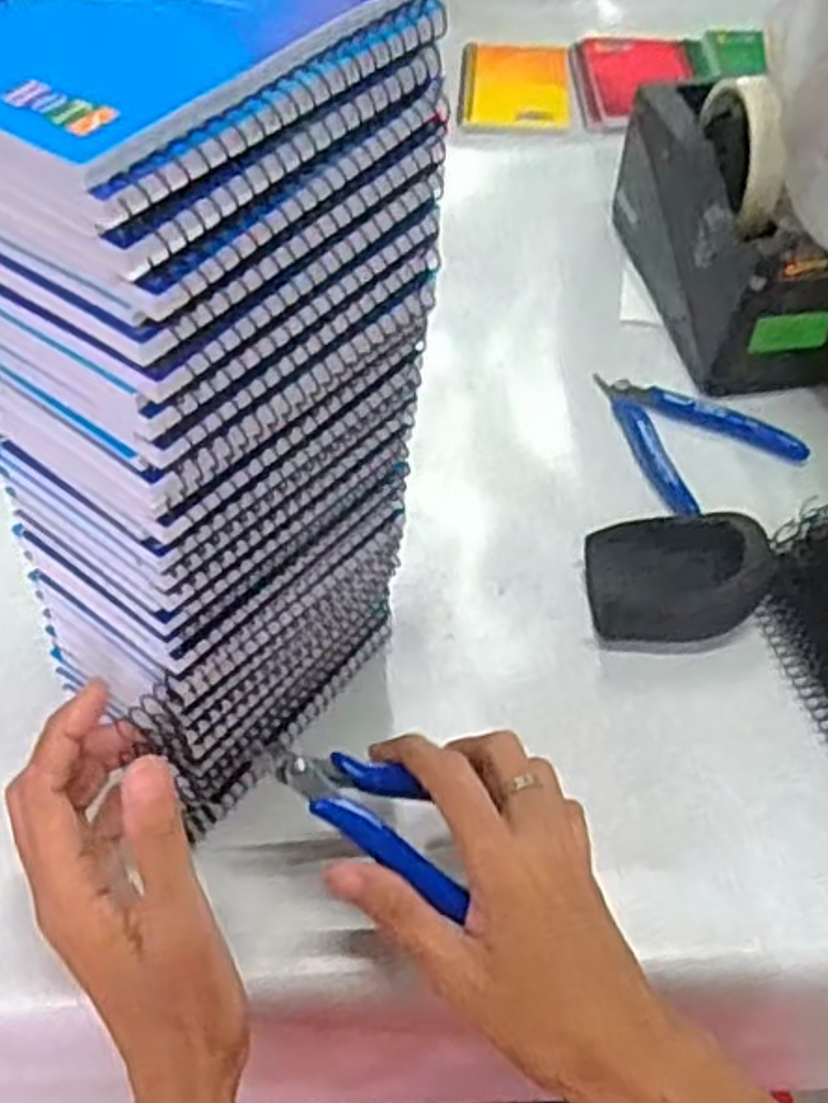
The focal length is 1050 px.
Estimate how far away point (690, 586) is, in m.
0.502
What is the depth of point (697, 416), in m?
0.591
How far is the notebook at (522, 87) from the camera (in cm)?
82.4
